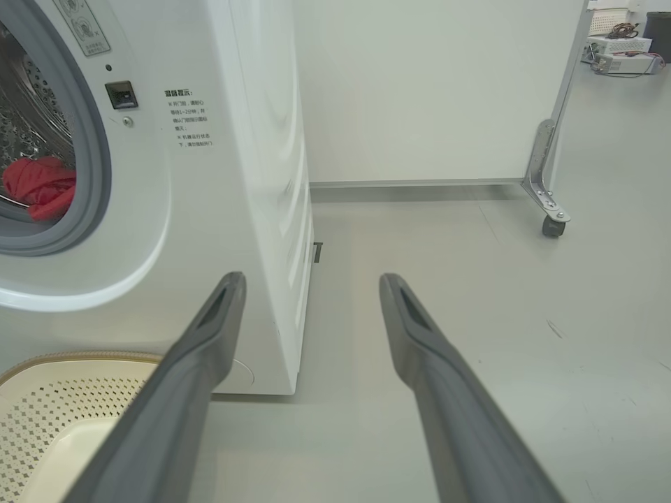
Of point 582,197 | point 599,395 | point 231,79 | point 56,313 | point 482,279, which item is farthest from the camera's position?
point 582,197

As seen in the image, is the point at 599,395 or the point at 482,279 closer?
the point at 599,395

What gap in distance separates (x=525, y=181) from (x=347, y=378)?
0.74 m

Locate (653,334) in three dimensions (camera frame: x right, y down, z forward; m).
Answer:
(0.559, 0.146, 0.628)

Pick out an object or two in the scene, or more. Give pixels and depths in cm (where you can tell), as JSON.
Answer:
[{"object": "castor", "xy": [551, 225], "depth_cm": 85.7}, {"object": "dark bin", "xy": [669, 31]}]

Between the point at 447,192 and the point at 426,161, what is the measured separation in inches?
7.76

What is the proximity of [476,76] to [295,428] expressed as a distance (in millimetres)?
830

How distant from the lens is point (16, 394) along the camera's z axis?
1.327ft

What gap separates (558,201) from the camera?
40.21 inches

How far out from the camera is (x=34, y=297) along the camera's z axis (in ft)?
1.29

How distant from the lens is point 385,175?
3.127 ft

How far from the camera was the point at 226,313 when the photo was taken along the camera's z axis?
0.293 ft

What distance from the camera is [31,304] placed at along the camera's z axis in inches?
15.34

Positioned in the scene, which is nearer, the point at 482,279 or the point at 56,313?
the point at 56,313

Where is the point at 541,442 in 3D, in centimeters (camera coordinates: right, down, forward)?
(28.5, 26.5, 47.5)

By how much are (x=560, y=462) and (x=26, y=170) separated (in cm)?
79.8

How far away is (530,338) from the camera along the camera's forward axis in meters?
0.63

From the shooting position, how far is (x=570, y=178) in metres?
1.14
